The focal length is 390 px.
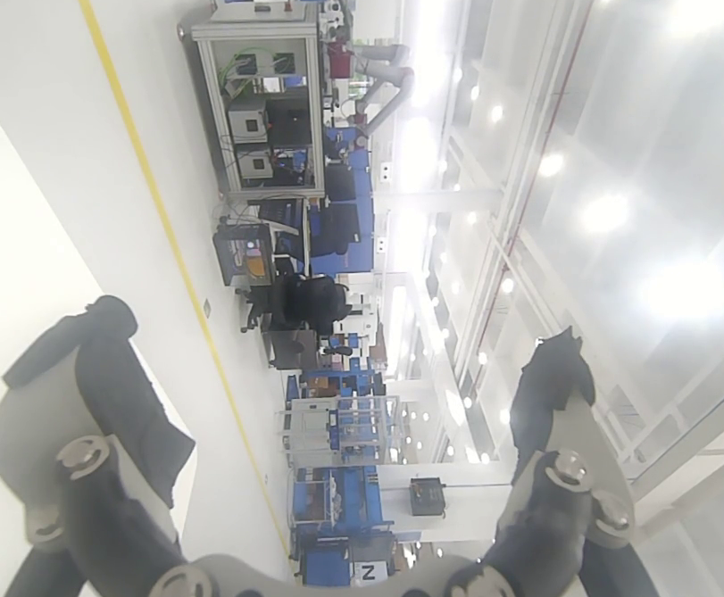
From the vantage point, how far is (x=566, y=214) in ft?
15.597

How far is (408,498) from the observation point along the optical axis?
603.8cm

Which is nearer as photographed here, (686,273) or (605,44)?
(686,273)

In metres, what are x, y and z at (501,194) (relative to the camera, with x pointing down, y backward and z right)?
(-1.399, -5.791, 1.909)

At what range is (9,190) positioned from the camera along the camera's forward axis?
1.299 ft

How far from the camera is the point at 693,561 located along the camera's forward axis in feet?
11.648

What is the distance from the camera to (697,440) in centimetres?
298.3

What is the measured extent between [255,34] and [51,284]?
1.653 meters

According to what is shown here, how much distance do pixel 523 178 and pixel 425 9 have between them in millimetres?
2629

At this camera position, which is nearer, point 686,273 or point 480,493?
point 686,273

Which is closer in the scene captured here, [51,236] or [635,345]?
[51,236]

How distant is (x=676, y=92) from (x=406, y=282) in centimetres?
354.4

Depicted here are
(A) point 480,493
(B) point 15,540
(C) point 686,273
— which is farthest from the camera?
(A) point 480,493

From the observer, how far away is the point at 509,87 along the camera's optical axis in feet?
18.581

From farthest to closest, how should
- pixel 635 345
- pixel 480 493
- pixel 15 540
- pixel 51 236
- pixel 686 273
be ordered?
pixel 480 493, pixel 635 345, pixel 686 273, pixel 51 236, pixel 15 540

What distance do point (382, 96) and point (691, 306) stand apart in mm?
3162

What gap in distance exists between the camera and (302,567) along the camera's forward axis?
17.065ft

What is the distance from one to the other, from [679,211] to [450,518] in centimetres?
484.5

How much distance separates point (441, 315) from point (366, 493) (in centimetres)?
306.9

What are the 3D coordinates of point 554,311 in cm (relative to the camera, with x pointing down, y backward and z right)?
(19.5, -486.2, 226.8)

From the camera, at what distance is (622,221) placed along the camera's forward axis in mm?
4030

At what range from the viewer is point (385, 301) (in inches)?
243.56

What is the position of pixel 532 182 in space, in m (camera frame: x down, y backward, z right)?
(-1.424, -5.284, 2.124)
